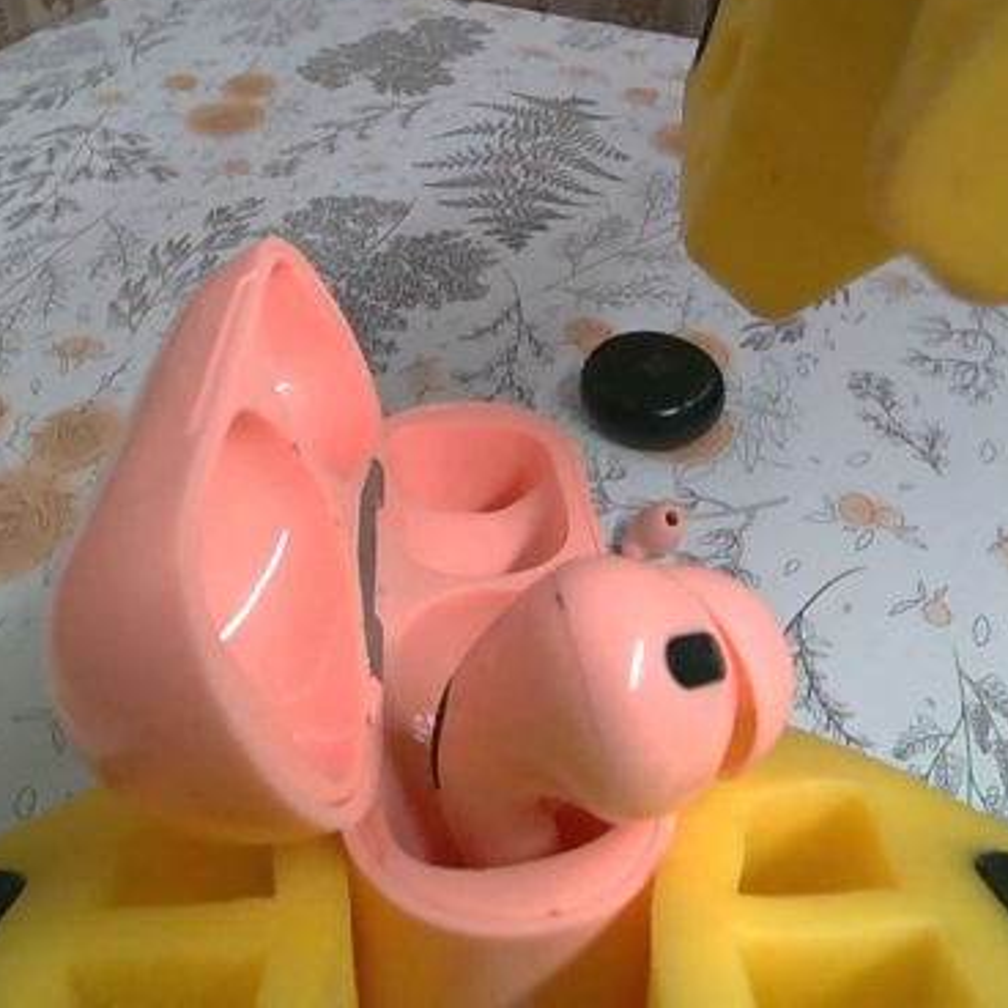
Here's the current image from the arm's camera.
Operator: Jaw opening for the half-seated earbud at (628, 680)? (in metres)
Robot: 0.014 metres
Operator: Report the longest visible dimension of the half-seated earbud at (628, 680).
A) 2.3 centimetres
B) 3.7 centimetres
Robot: A)
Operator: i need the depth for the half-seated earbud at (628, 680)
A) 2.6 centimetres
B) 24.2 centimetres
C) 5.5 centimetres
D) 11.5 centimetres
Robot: C)
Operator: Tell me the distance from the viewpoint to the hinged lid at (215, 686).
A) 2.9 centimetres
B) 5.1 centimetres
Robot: B)
